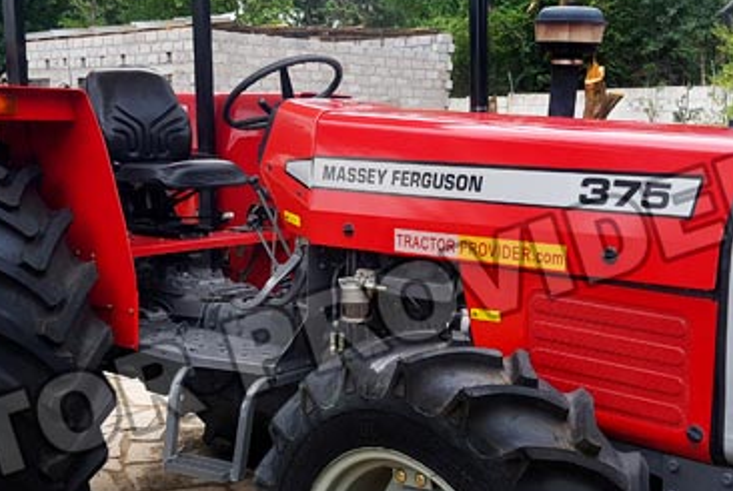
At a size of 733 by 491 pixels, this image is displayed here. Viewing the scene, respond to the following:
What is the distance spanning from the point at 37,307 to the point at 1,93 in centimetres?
63

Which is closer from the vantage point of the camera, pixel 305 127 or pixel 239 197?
pixel 305 127

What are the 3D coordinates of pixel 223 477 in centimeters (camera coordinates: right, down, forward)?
(-39, 64, 309)

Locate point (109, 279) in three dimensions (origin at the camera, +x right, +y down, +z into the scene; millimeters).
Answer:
(-807, 108, 3584)

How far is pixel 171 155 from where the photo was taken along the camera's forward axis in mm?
4319

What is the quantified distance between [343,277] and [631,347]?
3.00 feet

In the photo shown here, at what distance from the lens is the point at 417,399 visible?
2260 mm

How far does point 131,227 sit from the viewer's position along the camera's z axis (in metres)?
4.22

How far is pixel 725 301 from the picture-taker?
234cm

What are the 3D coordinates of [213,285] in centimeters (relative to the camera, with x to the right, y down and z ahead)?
(-54, 14, 406)

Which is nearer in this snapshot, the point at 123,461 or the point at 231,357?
the point at 231,357

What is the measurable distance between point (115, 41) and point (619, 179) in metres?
10.2

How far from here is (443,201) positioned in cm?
281

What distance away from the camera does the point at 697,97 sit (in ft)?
44.7

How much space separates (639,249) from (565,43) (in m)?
0.76

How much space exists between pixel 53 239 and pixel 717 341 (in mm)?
2020

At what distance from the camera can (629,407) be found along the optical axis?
2487 millimetres

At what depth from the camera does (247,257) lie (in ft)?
14.2

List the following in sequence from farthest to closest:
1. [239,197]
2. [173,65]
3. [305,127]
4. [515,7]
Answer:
[515,7]
[173,65]
[239,197]
[305,127]

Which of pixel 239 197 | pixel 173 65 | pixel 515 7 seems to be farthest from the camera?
pixel 515 7

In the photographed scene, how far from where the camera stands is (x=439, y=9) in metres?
26.8

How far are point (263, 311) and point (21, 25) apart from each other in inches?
49.5

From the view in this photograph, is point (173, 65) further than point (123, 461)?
Yes
